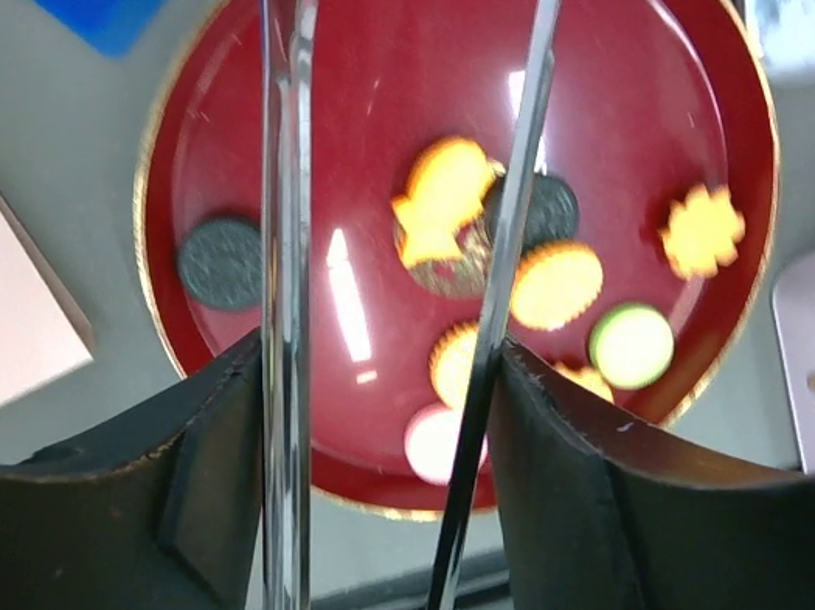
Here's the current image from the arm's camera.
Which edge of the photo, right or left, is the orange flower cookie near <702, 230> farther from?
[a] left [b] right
a
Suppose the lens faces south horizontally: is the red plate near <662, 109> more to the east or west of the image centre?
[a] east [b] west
b
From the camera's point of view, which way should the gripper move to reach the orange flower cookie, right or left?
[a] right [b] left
a
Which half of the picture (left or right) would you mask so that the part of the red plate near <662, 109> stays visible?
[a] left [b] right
a
